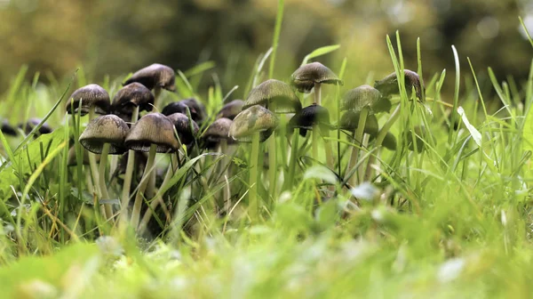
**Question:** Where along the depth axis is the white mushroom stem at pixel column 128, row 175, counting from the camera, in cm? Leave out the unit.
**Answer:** 37.2

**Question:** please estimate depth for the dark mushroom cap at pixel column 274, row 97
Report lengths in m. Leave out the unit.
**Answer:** 0.355

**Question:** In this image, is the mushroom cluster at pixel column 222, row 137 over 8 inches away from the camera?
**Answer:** yes

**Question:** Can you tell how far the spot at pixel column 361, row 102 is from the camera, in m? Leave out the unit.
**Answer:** 0.355

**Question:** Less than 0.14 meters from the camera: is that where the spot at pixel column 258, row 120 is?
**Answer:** no

